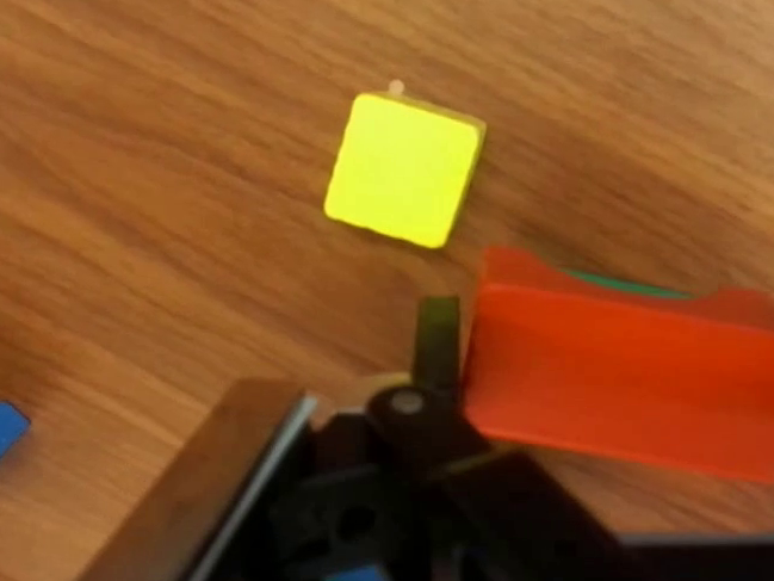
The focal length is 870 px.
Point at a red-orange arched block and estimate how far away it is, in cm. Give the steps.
Pixel: (613, 372)
Edges: (619, 457), (647, 296)
Size in the image = sqrt((647 - 619)^2 + (457 - 296)^2) = 163 px
Actual size ≈ 3.0 cm
Distance = focal length * actual size / size in the image = 870 * 3.0 / 163 = 16.0 cm
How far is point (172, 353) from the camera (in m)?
0.237
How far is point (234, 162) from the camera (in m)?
0.228
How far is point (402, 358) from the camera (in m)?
0.234
